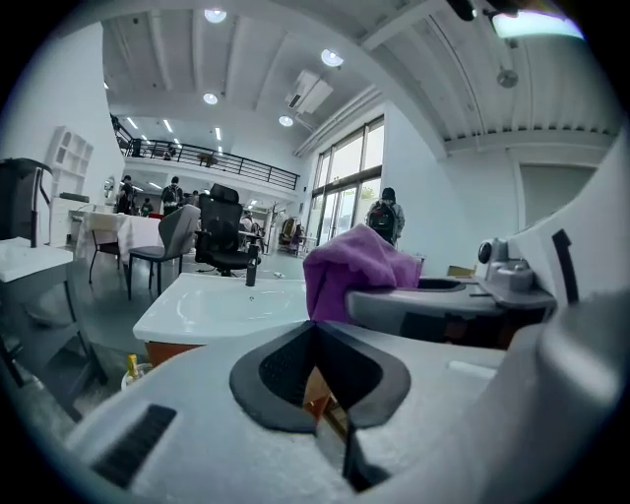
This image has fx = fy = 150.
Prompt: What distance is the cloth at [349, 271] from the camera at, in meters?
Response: Around 0.105 meters

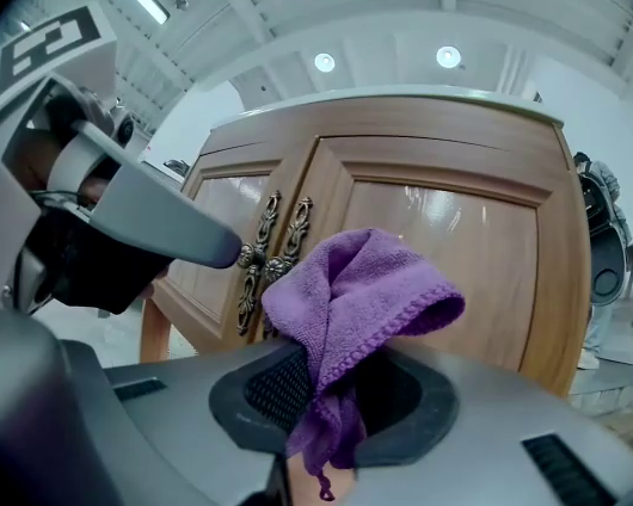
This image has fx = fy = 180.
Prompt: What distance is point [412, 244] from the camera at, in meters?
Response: Around 0.127 meters

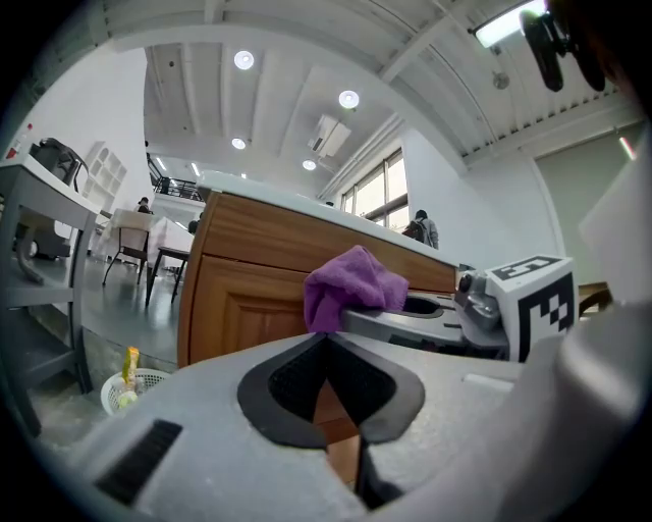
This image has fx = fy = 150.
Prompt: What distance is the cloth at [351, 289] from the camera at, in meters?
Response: Around 0.121 meters

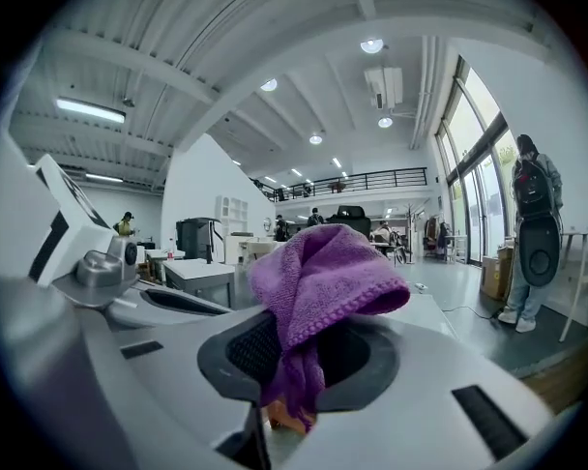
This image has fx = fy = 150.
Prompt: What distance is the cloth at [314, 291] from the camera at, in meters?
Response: Around 0.080 meters

